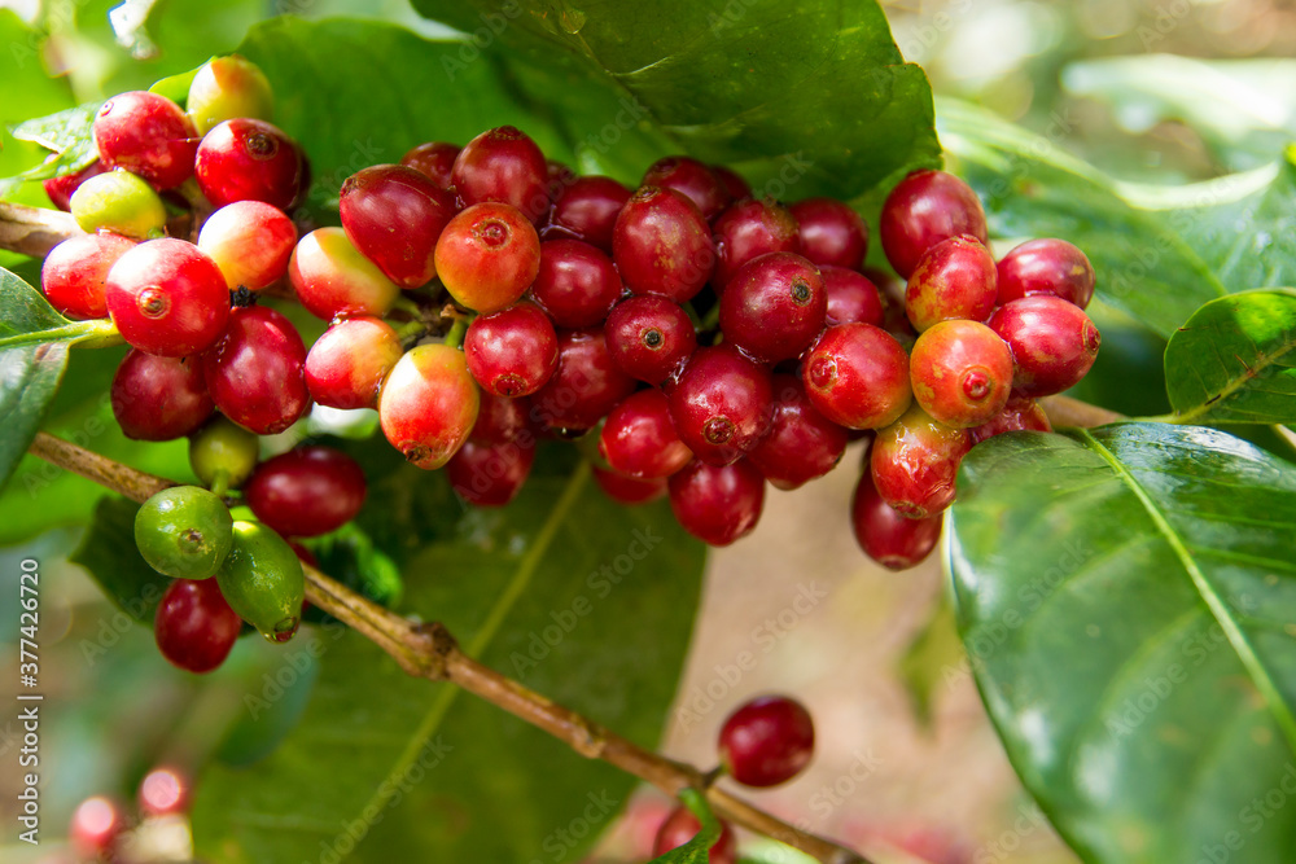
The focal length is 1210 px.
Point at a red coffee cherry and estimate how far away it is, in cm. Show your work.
Position in the image: (258, 371)
Endpoints: (248, 307), (268, 434)
Apparent size = √((268 - 248)² + (434 - 307)²) = 129 px
True size ≈ 1.5 cm
Depth = focal length · true size / apparent size = 1210 · 1.5 / 129 = 14.1 cm
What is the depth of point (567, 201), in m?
0.149
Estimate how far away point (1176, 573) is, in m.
0.121
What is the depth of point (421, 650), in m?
0.157
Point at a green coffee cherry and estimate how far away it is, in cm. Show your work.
Position in the image: (263, 580)
Endpoints: (244, 522), (284, 641)
Apparent size = √((284 - 244)² + (641 - 522)²) = 126 px
True size ≈ 1.4 cm
Depth = focal length · true size / apparent size = 1210 · 1.4 / 126 = 13.4 cm
